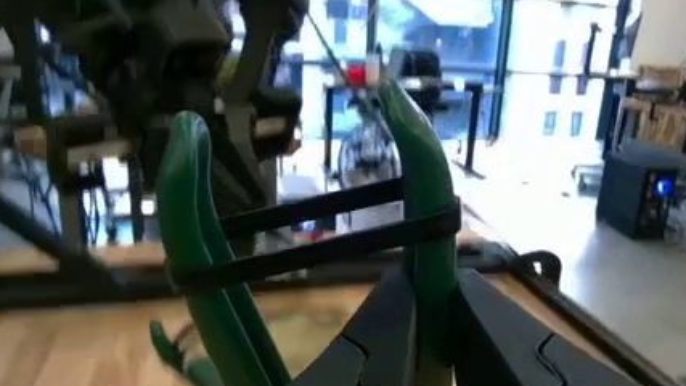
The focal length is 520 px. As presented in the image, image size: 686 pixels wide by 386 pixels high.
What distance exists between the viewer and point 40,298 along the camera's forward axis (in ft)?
1.949

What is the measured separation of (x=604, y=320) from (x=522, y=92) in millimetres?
3097

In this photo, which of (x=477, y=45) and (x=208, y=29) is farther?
(x=477, y=45)

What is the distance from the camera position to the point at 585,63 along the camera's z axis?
14.378 ft

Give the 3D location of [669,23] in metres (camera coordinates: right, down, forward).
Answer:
(2.487, -1.295, 3.754)

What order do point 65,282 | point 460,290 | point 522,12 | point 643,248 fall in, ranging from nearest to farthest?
point 460,290
point 65,282
point 643,248
point 522,12

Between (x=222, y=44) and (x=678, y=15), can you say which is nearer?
(x=222, y=44)

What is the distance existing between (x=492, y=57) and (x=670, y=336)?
3.318 metres

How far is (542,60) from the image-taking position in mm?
4747

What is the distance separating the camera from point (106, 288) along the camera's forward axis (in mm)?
600

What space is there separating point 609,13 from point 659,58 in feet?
3.366

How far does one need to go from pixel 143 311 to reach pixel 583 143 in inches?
191.39

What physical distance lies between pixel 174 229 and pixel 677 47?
14.910 feet

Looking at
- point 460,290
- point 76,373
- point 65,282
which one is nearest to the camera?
point 460,290

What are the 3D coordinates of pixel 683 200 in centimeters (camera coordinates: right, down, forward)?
(214.3, 4.3, 306.8)

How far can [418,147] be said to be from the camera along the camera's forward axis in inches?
3.92

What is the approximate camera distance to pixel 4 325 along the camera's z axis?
0.559 metres

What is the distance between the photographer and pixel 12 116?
5.302ft

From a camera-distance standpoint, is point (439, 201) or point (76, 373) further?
point (76, 373)

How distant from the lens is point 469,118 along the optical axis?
182.81 inches

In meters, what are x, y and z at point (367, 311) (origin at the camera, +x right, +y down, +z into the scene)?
(0.004, 0.019, 0.083)

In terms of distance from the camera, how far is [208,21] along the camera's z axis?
366 millimetres

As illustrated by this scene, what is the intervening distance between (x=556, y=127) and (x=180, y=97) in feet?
16.440
